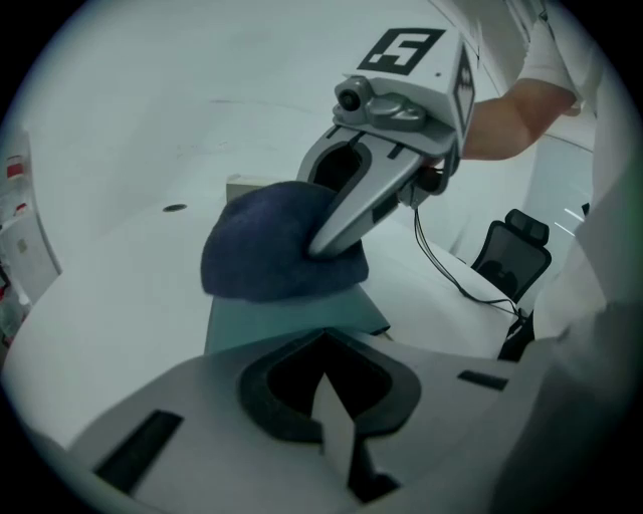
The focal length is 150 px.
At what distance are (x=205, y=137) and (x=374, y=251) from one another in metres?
0.560

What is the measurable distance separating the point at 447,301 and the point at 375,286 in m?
0.127

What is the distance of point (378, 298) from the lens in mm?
173

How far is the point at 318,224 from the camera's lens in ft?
0.384

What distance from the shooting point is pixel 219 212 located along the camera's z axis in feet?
1.028

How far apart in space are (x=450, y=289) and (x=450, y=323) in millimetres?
101

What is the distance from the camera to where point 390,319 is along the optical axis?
14.7 centimetres

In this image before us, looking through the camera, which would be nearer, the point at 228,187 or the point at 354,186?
the point at 354,186

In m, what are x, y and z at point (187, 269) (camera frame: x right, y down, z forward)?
(-0.159, 0.016, 0.142)

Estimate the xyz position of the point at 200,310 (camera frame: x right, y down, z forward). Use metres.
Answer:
(-0.107, 0.048, 0.107)

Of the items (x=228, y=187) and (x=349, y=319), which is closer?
(x=349, y=319)

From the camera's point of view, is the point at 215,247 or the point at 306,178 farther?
the point at 306,178

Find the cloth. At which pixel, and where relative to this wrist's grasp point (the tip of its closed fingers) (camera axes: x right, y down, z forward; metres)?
(267, 246), offset (-0.047, -0.060, -0.008)

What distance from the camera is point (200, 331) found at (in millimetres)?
92

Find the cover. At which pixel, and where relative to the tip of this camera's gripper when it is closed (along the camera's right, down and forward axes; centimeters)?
(271, 325), offset (-4.5, -0.3, -0.9)

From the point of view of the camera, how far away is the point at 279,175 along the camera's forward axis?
0.445 m

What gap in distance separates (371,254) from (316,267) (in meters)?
0.180

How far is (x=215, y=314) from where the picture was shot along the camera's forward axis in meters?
0.093

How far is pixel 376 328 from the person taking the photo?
0.390 feet
